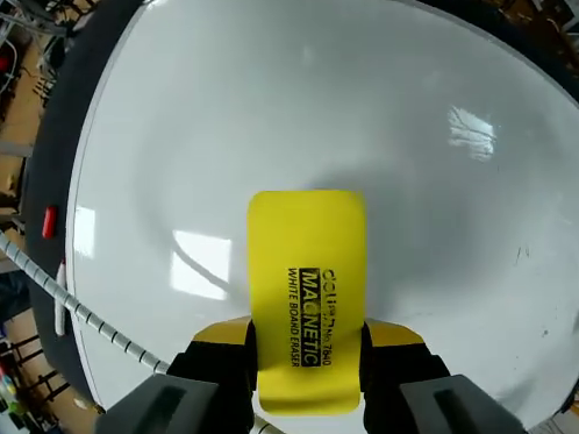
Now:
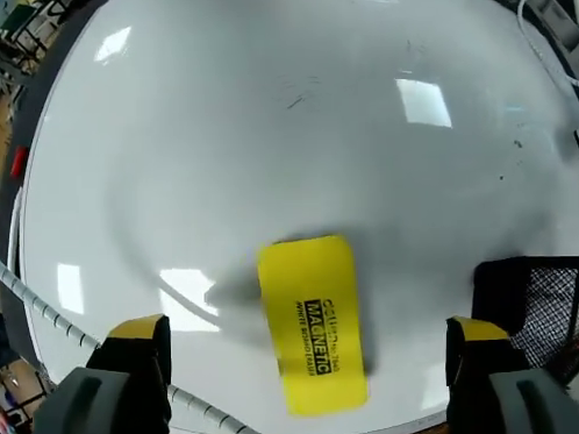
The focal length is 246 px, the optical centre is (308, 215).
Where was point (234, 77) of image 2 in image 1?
hidden
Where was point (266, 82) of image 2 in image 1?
[391, 302]
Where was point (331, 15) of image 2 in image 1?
[475, 198]
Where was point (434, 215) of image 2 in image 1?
hidden
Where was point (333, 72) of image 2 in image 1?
[450, 296]
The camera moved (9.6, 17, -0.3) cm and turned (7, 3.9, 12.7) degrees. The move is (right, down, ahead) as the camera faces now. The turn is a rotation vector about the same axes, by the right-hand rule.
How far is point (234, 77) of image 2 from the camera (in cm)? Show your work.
In image 1: hidden, so can't triangulate
Estimated depth ≈ 16.3 cm
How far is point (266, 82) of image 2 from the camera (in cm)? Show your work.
In image 1: (391, 302)
Lens distortion: too large to triangulate
Estimated depth ≈ 16.3 cm
